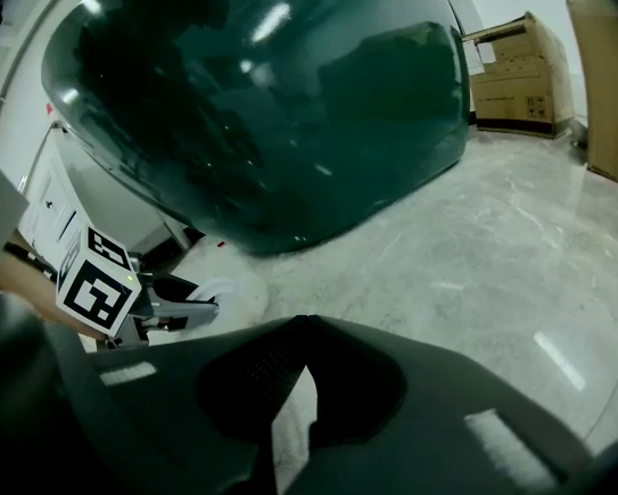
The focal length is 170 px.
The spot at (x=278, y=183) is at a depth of 25.4 cm.
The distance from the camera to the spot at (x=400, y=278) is 21.3 cm.
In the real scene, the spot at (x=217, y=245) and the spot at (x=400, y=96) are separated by 72.5 cm, point to point.
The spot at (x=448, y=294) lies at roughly 16.2 cm from the camera.
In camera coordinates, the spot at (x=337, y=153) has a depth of 24.4 cm.
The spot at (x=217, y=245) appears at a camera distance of 64.6 cm.
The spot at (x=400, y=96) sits 20.6 cm from the camera.
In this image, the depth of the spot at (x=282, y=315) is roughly 24.6 cm.
